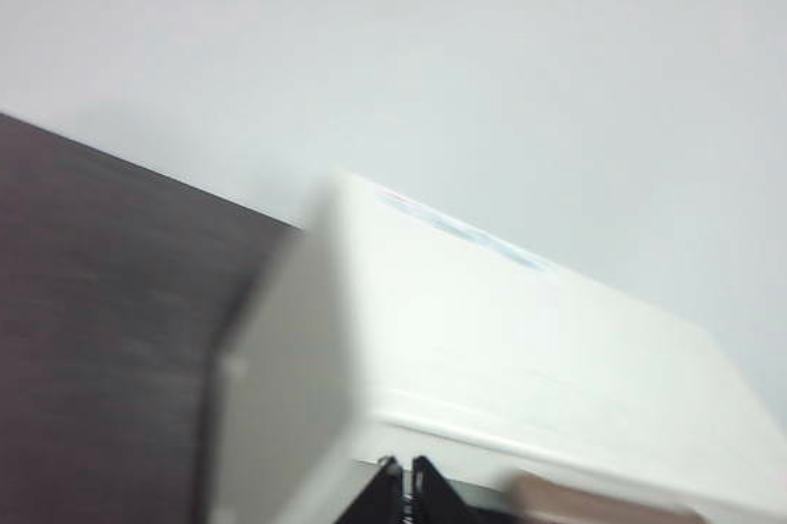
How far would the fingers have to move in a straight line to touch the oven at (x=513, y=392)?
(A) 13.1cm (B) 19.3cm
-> (B)
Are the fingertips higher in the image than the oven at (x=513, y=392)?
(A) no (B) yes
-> (A)
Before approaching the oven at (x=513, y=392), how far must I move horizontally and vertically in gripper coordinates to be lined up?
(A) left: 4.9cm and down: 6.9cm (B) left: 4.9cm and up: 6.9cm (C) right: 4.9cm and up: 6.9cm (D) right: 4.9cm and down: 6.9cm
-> (D)
